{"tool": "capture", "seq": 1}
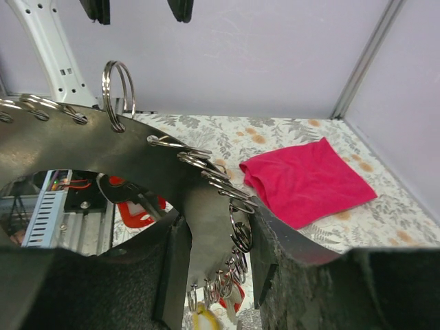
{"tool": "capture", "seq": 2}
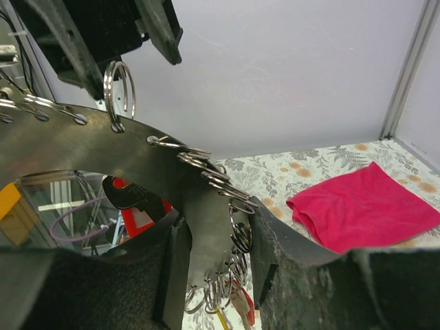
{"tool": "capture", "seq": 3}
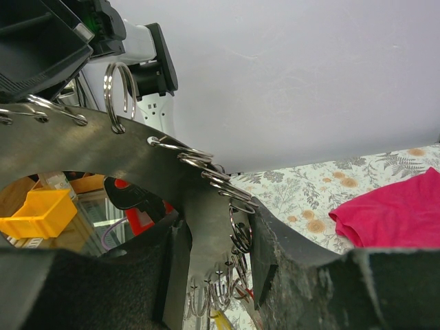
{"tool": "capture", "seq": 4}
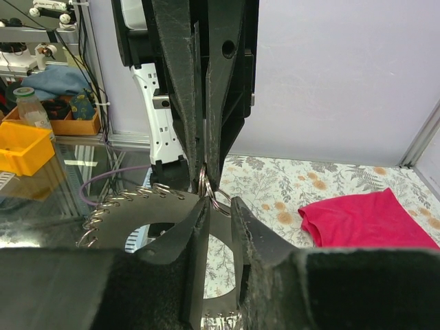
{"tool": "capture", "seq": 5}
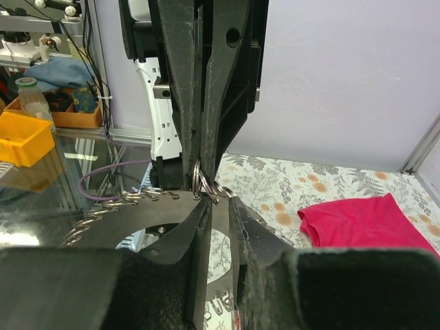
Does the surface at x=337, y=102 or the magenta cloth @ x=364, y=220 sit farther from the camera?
The surface at x=337, y=102.
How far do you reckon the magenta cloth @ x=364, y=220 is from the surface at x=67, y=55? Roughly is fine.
About 131 centimetres.
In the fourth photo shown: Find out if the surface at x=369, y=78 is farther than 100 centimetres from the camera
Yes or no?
No.
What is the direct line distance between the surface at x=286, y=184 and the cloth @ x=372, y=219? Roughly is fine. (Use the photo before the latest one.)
About 23 centimetres.
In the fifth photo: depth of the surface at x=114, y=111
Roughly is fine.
About 84 centimetres.
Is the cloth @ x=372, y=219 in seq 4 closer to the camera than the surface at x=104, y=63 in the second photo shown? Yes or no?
No.
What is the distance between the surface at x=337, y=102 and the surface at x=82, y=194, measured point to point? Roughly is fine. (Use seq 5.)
About 74 centimetres.
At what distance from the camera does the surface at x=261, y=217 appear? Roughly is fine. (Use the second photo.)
About 10 centimetres.
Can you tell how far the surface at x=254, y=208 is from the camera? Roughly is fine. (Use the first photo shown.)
About 12 centimetres.
